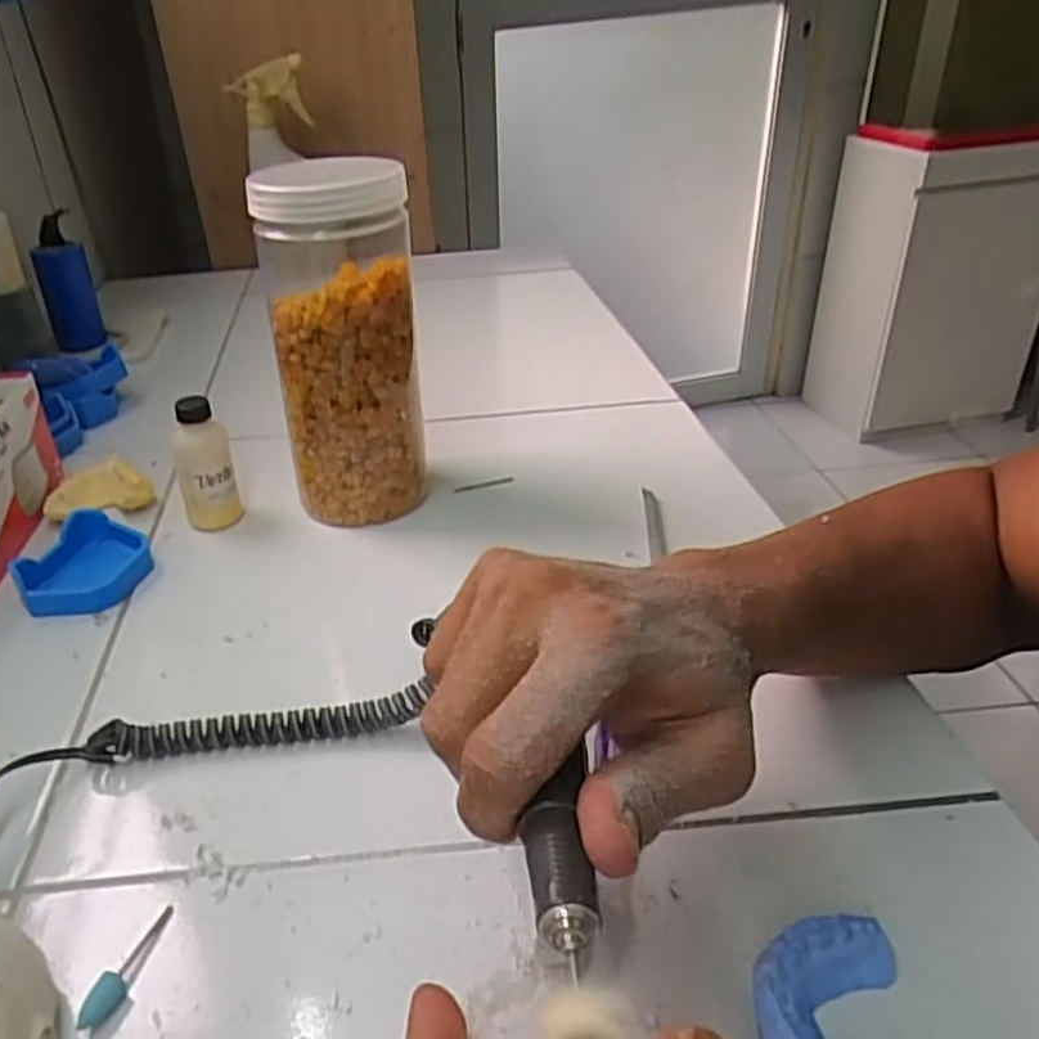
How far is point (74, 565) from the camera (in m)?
0.504
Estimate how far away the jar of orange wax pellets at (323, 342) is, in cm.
53.2
